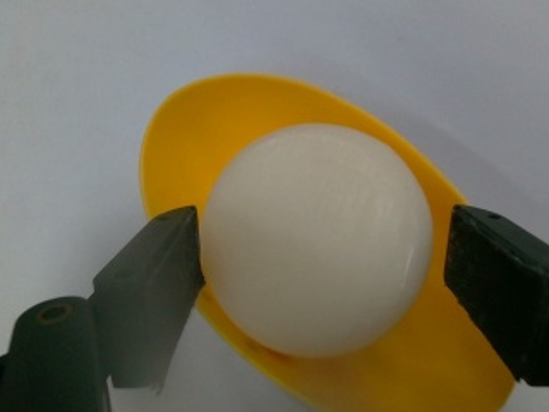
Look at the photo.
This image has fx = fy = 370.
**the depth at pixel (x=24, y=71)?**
The range from the camera to pixel (x=24, y=71) is 21.3 centimeters.

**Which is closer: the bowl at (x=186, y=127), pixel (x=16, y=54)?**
Weighing the bowl at (x=186, y=127) against pixel (x=16, y=54) for camera distance, the nearer is the bowl at (x=186, y=127).

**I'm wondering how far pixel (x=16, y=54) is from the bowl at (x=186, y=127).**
The distance of the bowl at (x=186, y=127) from pixel (x=16, y=54) is about 15.3 centimeters.

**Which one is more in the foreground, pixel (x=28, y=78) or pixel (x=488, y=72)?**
Looking at pixel (x=28, y=78) and pixel (x=488, y=72), the camera sits closer to pixel (x=488, y=72).

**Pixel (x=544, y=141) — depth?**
Looking through the camera, pixel (x=544, y=141) is about 15.2 centimeters away.

